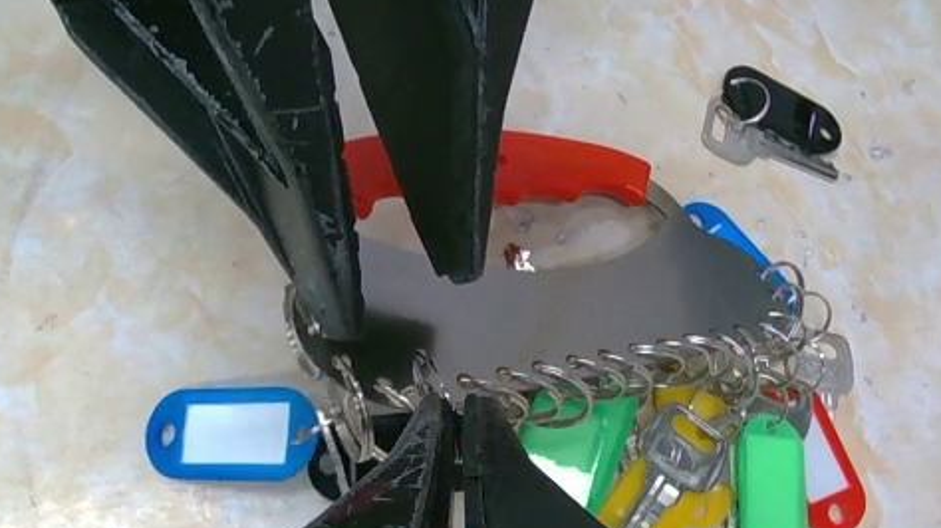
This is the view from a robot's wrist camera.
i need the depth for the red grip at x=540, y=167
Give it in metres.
0.238 metres

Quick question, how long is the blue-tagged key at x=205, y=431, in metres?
0.042 metres

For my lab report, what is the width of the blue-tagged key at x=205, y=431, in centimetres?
2.3 centimetres

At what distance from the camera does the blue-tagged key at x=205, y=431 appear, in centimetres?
18.8 centimetres

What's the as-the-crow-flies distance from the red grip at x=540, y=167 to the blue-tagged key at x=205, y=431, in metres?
0.123 metres

